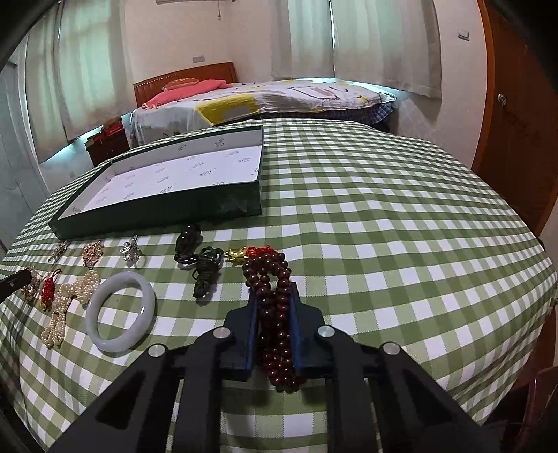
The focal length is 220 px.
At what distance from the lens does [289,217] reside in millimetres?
188

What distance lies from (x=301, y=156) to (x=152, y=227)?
0.719ft

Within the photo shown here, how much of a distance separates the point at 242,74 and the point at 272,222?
2.950 meters

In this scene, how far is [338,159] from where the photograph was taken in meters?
0.280

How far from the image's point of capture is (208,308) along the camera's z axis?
0.127 metres

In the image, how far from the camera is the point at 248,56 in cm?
191.0

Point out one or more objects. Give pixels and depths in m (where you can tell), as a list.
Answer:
- open dark green box [157,216]: 0.187 m
- cord [202,265]
- white jade bangle [112,343]

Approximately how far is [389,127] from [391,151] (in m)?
1.413

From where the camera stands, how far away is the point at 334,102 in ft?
2.809

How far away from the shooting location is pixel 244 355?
64 millimetres

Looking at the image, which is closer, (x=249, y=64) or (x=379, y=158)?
(x=379, y=158)

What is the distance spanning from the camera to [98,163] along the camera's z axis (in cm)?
151.0

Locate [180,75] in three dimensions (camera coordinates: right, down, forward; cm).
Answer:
(-110.2, -196.9, 182.9)

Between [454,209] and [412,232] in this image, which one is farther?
[454,209]

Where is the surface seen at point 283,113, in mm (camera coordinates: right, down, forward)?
(44, -482, 714)

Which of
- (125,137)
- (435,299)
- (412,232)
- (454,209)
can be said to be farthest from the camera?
(125,137)

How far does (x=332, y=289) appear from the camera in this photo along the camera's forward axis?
131 millimetres

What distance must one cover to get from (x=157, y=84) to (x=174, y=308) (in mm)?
2728
